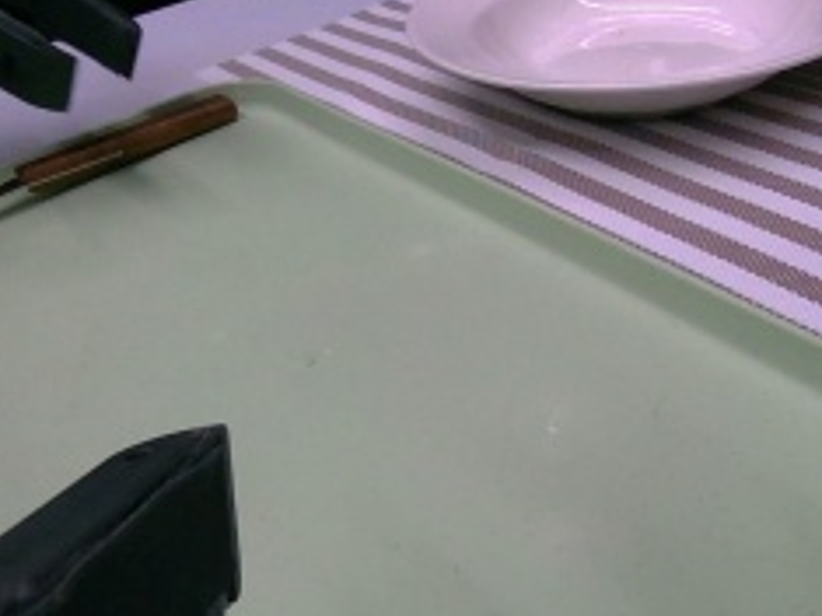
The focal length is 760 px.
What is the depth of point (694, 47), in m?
0.358
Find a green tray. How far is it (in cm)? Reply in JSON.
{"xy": [599, 502], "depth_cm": 17.9}
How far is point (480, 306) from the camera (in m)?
0.238
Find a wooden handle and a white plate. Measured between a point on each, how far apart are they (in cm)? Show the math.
Wooden handle: pixel (71, 166), depth ≈ 33.2 cm
White plate: pixel (606, 43), depth ≈ 37.3 cm
Difference across the image ≈ 25.1 cm
Depth difference = 37.3 - 33.2 = 4.1 cm
Distance = sqrt(difference across the image^2 + depth difference^2) = sqrt(25.1^2 + 4.1^2) = 25.4 cm
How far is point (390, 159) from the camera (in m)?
0.306
